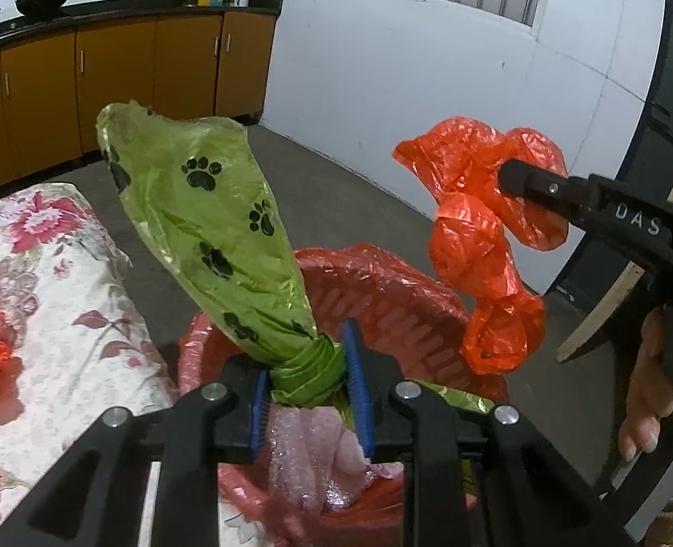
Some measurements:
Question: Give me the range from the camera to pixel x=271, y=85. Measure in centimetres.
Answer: 174.6

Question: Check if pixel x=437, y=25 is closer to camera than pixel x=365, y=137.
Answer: yes

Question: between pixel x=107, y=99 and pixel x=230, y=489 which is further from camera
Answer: pixel x=107, y=99

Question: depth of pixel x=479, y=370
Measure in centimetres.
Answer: 16.8

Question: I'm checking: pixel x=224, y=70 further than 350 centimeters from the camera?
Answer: no

